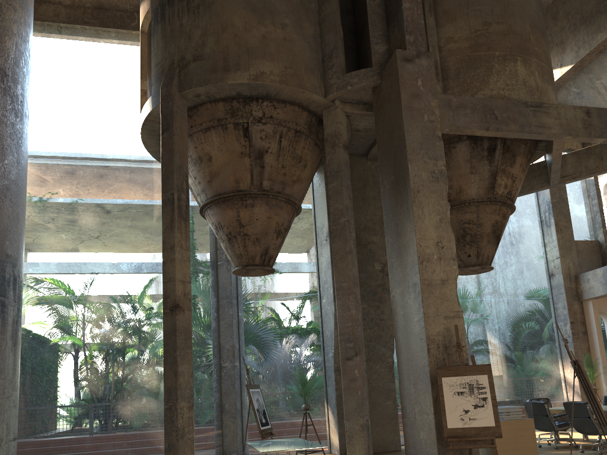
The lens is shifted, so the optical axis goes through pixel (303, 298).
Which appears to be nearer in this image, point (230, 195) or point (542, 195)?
point (230, 195)

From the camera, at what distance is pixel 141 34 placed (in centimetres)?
1016

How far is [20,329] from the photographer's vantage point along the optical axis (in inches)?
334

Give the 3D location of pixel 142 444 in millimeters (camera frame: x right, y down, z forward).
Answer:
(-11413, 10369, 36942)

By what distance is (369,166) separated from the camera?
11608 mm

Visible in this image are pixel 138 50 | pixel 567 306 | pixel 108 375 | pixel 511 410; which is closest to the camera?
pixel 567 306

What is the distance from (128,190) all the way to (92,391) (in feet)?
63.6

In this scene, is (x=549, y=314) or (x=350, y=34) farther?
(x=549, y=314)

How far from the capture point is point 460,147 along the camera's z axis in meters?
10.2

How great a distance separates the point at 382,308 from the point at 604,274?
6.49m

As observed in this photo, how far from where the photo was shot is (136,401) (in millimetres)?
37538

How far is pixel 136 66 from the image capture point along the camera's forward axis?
26980mm

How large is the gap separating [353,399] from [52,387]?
3739 cm

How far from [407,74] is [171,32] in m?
4.14

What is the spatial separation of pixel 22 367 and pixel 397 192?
116 ft

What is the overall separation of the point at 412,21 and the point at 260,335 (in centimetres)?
3597

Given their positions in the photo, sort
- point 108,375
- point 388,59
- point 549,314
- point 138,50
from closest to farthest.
point 388,59
point 138,50
point 108,375
point 549,314

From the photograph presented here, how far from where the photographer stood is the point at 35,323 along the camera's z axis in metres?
40.0

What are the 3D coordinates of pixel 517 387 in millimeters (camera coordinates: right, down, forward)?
(20380, 8550, 49544)

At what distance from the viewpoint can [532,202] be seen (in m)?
55.7

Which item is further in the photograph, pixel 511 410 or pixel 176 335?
pixel 511 410

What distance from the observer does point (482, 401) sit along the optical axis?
262 inches

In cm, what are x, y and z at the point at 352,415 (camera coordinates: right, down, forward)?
(79, 189, 840)
